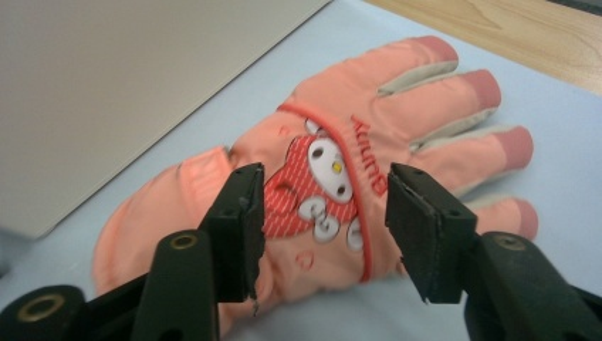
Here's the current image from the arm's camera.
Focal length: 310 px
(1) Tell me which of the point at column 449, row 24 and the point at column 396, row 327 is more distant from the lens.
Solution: The point at column 449, row 24.
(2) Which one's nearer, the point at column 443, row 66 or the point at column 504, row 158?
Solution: The point at column 504, row 158.
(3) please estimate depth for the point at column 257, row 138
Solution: 13.2 cm.
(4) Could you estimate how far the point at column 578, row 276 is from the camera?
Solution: 13.7 cm.
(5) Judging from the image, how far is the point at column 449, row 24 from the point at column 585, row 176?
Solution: 15.4 cm.
